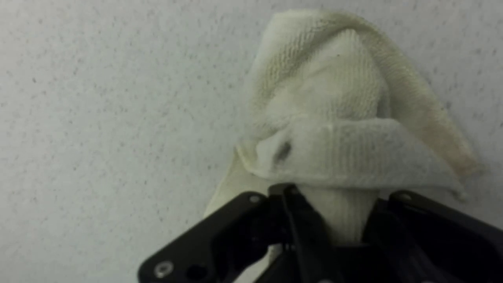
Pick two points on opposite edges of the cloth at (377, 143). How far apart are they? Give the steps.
Actual size: about 14.0 cm
Opposite edges: (248, 105), (471, 172)
Size in pixels = sqrt((471 - 248)^2 + (172 - 105)^2) = 233 px
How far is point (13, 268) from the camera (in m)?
0.27
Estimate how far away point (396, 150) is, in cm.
12.3
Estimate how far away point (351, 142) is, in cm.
11.9
